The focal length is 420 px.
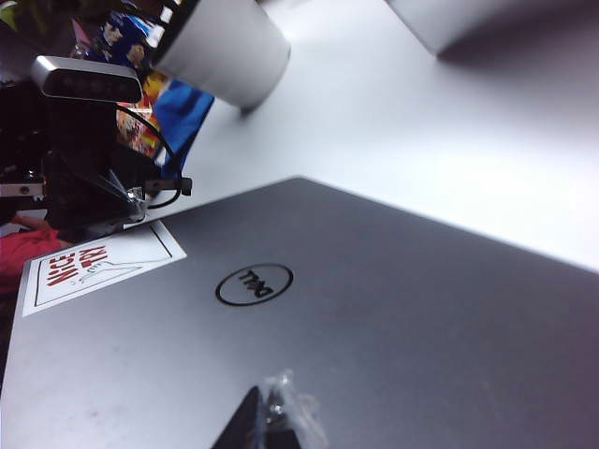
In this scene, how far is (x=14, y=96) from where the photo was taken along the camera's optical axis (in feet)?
1.11

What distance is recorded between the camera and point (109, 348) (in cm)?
16.8

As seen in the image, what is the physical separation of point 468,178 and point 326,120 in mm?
200

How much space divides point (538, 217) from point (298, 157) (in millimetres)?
262

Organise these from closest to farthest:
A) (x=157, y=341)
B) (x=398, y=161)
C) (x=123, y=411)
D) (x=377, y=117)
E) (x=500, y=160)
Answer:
(x=123, y=411) < (x=157, y=341) < (x=500, y=160) < (x=398, y=161) < (x=377, y=117)

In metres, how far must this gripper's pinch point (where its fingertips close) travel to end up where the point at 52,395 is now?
0.09

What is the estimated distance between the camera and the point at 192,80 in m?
0.52

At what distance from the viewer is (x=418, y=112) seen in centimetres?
33.2

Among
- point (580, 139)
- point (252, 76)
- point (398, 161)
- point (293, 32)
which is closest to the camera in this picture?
point (580, 139)

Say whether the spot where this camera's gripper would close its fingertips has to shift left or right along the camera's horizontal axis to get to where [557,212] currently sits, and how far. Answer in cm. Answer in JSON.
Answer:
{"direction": "right", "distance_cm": 13.8}

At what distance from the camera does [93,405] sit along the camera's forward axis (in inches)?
5.47

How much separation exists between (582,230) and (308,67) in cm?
39.3

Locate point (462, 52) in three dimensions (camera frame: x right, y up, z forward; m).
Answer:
(0.120, 0.129, 0.324)

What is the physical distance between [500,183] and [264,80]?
1.255ft

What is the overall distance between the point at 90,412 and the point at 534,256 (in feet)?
0.65

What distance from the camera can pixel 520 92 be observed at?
269 mm

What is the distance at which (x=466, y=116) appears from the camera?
29.3cm

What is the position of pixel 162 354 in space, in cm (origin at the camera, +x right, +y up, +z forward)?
(-5.3, -4.9, 16.0)

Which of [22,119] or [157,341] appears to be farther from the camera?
[22,119]

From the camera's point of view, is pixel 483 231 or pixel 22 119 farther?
pixel 22 119

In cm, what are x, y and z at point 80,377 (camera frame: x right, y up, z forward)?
(-8.1, -5.6, 15.4)

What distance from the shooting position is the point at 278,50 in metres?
0.56

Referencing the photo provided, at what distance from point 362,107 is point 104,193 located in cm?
23.3

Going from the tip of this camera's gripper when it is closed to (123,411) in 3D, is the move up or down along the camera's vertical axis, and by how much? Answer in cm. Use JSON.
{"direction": "down", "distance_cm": 2.2}

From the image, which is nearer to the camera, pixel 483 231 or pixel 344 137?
pixel 483 231

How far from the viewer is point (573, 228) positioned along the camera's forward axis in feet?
0.69

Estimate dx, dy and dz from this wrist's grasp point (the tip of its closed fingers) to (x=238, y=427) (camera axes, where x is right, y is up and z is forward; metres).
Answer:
(-0.004, -0.002, -0.013)
